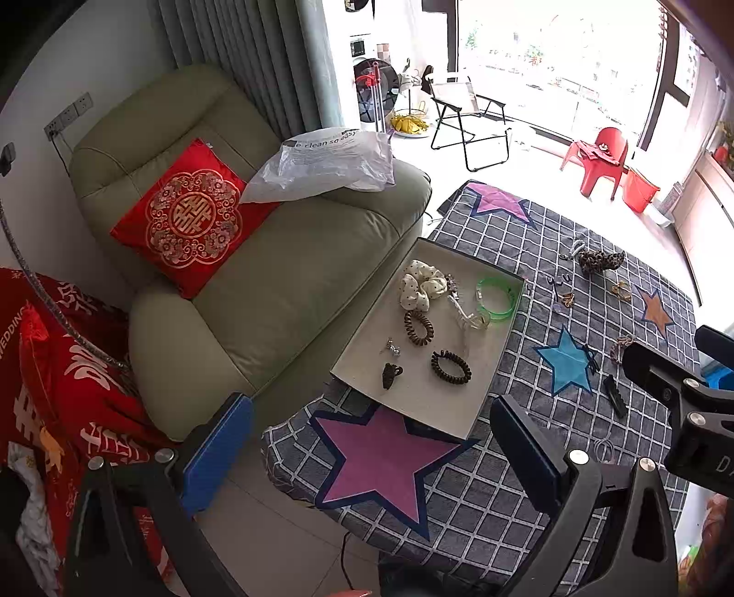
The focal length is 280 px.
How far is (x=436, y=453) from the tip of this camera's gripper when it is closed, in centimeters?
28.1

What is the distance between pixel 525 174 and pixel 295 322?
6.156 ft

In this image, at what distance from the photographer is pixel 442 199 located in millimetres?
1472

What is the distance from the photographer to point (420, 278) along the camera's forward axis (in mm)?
461

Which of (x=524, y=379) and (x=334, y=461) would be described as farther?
(x=524, y=379)

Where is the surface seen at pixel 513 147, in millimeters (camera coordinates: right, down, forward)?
(1177, -1368, 1823)

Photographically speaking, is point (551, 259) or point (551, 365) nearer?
point (551, 365)

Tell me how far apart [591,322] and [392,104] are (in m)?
1.979

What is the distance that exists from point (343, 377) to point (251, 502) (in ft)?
2.482

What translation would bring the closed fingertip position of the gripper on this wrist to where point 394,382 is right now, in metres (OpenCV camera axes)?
(0.036, 0.065, 0.275)

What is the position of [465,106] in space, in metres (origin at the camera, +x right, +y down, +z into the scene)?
(0.685, -1.485, 1.544)

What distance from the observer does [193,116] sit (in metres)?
0.666

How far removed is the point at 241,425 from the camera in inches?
3.87

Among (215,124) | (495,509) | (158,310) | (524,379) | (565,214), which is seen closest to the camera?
(495,509)

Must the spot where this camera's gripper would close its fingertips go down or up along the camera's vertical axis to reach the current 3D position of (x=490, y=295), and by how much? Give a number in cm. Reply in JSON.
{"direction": "up", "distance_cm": 6.8}

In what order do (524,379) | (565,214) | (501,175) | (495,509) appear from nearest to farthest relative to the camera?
1. (495,509)
2. (524,379)
3. (565,214)
4. (501,175)

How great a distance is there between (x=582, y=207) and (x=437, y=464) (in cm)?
193.3

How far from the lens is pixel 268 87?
75.1 cm

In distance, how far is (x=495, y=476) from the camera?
0.318 meters

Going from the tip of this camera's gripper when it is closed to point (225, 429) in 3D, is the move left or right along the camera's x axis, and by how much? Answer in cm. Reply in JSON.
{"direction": "left", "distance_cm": 5.2}

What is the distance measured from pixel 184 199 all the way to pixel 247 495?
0.982 meters

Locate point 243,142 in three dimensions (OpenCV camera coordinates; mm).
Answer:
(-456, -620, 813)

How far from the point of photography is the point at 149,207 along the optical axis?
60.2 centimetres

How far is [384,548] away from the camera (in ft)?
0.929

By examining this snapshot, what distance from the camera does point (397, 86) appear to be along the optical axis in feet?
5.078

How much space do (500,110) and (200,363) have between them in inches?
94.83

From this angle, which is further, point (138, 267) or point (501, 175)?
point (501, 175)
